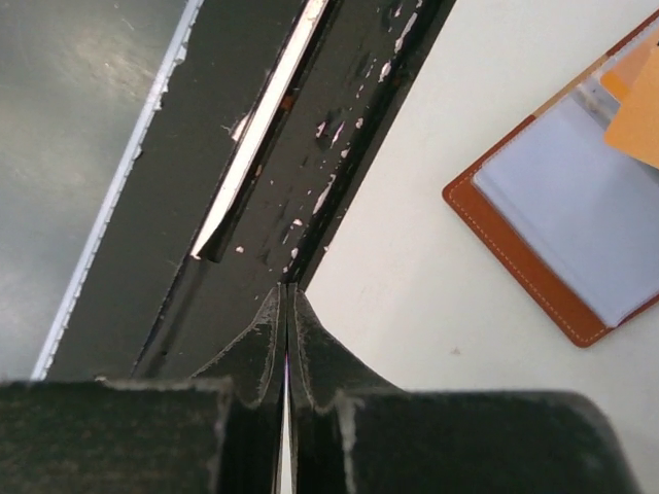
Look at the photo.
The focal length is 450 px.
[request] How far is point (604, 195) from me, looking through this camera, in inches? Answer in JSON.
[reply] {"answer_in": 8.6}
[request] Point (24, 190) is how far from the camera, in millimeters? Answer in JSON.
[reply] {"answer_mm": 284}
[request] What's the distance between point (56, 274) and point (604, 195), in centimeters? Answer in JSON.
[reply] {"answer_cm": 32.2}
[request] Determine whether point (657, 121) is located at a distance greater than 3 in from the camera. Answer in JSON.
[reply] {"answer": true}
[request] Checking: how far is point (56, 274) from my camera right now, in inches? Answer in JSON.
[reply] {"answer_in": 11.1}
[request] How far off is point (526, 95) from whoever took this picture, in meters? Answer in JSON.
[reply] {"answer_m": 0.234}
